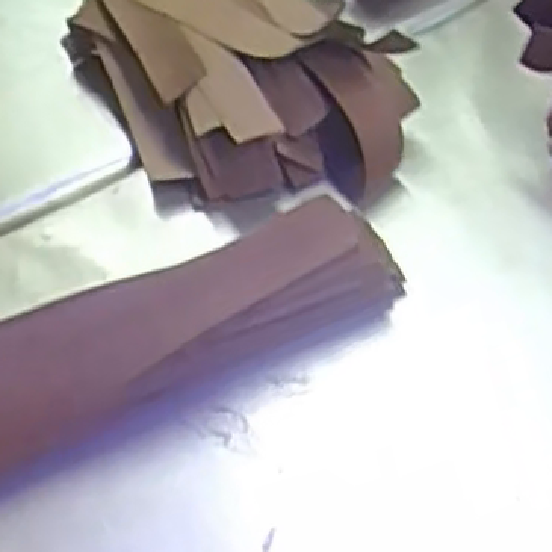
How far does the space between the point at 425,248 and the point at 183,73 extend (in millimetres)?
107

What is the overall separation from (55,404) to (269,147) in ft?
0.385

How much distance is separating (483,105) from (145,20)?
13.0cm

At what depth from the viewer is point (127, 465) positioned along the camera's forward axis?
0.311 m

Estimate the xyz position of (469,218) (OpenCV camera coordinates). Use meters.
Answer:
(0.065, -0.019, 0.352)

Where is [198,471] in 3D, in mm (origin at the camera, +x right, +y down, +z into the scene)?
(-22, 57, 307)

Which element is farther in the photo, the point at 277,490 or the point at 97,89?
the point at 97,89

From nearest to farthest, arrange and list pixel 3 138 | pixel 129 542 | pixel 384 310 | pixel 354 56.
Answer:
1. pixel 129 542
2. pixel 384 310
3. pixel 354 56
4. pixel 3 138

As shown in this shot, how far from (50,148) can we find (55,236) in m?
0.052

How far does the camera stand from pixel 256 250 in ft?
1.034

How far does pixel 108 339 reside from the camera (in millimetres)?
307

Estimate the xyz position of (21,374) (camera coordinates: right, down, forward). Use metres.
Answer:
(-0.073, 0.028, 0.301)

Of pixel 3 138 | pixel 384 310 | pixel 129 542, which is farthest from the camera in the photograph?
pixel 3 138

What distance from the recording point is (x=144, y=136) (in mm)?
380

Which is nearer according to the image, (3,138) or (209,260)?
(209,260)

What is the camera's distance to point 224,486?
0.993ft

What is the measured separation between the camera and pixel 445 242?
346 millimetres

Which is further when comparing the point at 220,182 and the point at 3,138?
the point at 3,138

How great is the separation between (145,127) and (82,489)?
0.137 meters

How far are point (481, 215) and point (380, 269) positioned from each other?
46 millimetres

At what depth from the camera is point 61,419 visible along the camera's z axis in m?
0.306

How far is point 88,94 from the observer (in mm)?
422

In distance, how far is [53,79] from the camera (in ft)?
1.407
